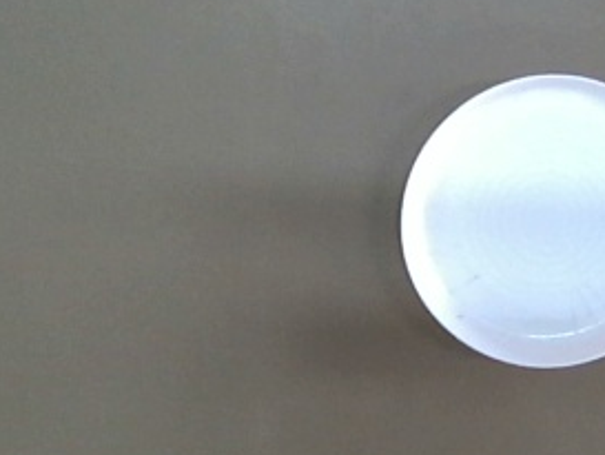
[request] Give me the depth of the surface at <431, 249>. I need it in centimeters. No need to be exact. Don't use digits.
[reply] fifty-four centimetres
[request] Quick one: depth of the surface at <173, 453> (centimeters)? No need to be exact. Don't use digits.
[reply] sixty centimetres
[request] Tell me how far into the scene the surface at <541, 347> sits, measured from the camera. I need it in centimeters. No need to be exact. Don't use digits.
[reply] fifty-four centimetres
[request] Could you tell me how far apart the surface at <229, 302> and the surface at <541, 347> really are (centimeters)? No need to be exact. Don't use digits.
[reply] twenty-one centimetres
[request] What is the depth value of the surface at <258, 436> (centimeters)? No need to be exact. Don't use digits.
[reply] fifty-nine centimetres
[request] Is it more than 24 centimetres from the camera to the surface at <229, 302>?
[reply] yes
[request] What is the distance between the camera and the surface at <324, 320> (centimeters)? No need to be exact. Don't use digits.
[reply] fifty-seven centimetres
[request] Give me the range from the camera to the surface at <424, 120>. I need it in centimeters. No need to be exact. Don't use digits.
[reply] fifty-three centimetres
